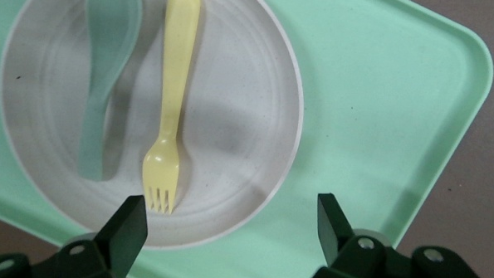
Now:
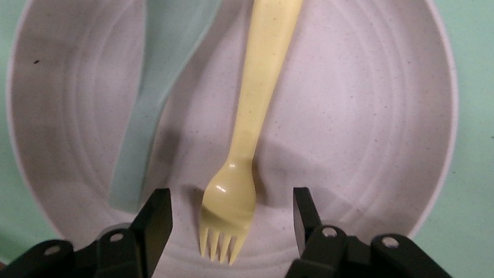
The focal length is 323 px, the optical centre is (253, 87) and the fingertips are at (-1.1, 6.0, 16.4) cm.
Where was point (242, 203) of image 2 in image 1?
[172, 167]
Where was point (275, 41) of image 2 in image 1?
[181, 51]
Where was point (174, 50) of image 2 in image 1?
[113, 61]
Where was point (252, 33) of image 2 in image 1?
[166, 45]
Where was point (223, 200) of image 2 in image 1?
[159, 166]
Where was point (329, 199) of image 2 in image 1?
[236, 161]
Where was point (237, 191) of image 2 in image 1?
[167, 159]
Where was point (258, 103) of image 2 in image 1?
[175, 95]
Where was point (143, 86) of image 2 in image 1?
[93, 89]
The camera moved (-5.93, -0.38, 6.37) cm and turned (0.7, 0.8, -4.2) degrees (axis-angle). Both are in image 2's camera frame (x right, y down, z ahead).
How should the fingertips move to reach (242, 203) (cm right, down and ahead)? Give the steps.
Match in image 1: (172, 167)
Lens distortion: small
Without the rotation = (172, 167) rotated by (-0.7, -0.8, 4.2) degrees = (161, 165)
Parallax in x = 161 - 242 = -81 px
Pixels from centre = 161 - 253 = -92 px
Depth = (focal length * move right - pixels from centre * move ahead) / parallax = (323 * (-5.93) - (-92) * 6.37) / (-81) = (-1915.39 - (-586.04)) / (-81) = -1329.35 / (-81) = 16.4 cm
Right of the camera = (x - centre x) * depth / focal length = (242 - 253) * 16.4 / 323 = -0.6 cm
Down from the camera = (y - centre y) * depth / focal length = (203 - 87) * 16.4 / 323 = 5.9 cm
From the fingertips = (right, down, depth) - fingertips = (-0.6, 5.9, 16.4) - (-1.1, 6.0, 16.4) = (0.5, -0.1, 0.0) cm
Would the fingertips close on that exact spot? yes
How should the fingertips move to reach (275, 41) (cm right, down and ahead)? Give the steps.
Match in image 1: (181, 51)
Lens distortion: small
Without the rotation = (181, 51) rotated by (-0.7, -0.8, 4.2) degrees = (179, 50)
Parallax in x = 179 - 275 = -96 px
Pixels from centre = 179 - 253 = -74 px
Depth = (focal length * move right - pixels from centre * move ahead) / parallax = (323 * (-5.93) - (-74) * 6.37) / (-96) = (-1915.39 - (-471.38)) / (-96) = -1444.01 / (-96) = 15.0 cm
Right of the camera = (x - centre x) * depth / focal length = (275 - 253) * 15.0 / 323 = 1.0 cm
Down from the camera = (y - centre y) * depth / focal length = (41 - 87) * 15.0 / 323 = -2.1 cm
From the fingertips = (right, down, depth) - fingertips = (1.0, -2.1, 15.0) - (-1.1, 6.0, 16.4) = (2.1, -8.1, -1.4) cm
Would the fingertips close on that exact spot? no
